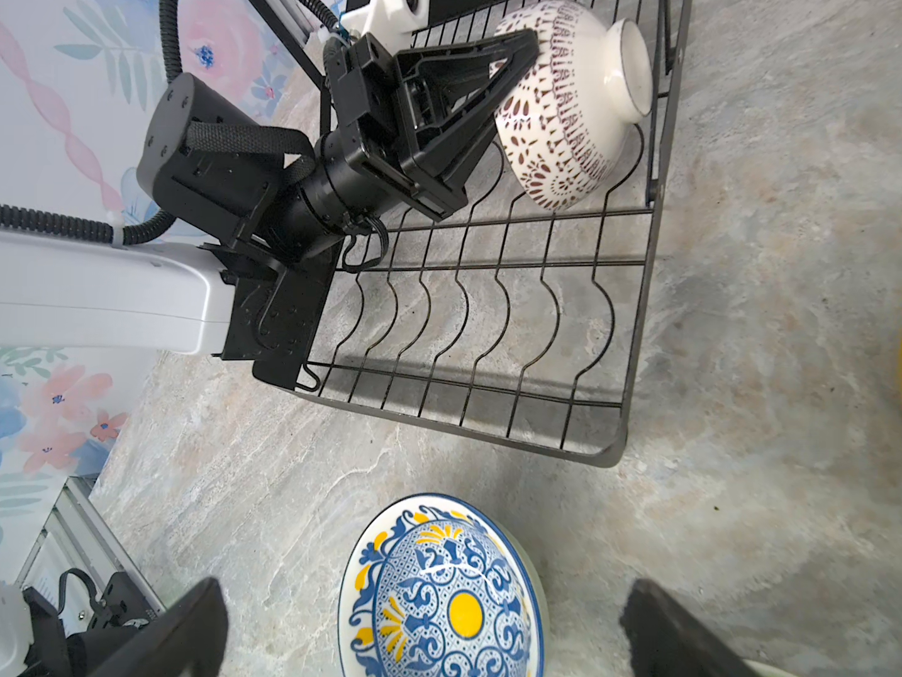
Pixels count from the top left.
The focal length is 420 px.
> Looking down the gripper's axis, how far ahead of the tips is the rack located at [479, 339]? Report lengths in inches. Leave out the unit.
9.8
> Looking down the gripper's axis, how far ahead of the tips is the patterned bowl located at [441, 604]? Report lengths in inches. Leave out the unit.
4.4
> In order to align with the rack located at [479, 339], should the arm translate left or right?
right
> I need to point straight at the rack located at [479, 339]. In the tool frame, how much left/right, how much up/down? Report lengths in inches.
1.5 right and 2.0 down
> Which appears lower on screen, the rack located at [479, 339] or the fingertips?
the fingertips
